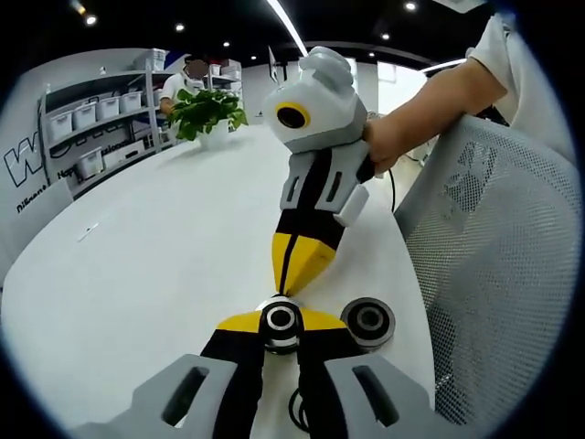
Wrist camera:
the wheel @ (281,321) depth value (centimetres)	12.0
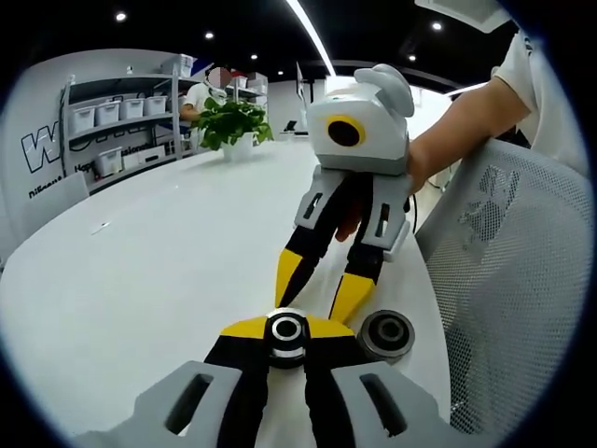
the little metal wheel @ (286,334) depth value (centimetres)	11.6
